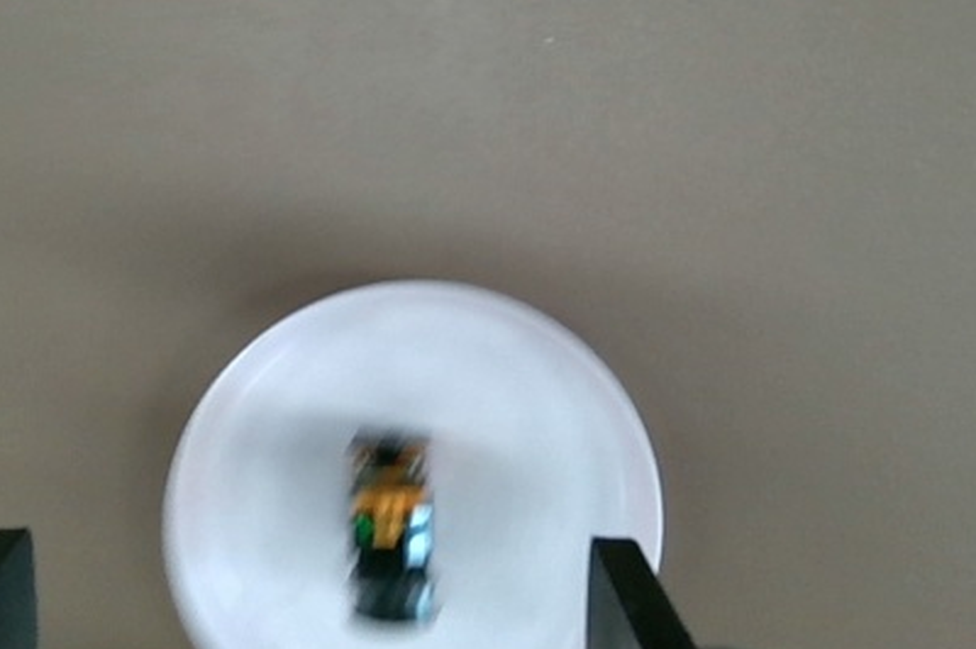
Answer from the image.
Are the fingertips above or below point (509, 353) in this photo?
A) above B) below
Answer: B) below
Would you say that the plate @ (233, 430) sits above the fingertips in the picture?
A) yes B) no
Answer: A) yes
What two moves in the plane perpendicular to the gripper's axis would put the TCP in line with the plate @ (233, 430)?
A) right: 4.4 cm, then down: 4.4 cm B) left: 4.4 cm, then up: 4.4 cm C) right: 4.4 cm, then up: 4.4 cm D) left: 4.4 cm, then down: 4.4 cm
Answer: D) left: 4.4 cm, then down: 4.4 cm
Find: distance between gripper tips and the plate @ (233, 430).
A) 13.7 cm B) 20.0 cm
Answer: B) 20.0 cm
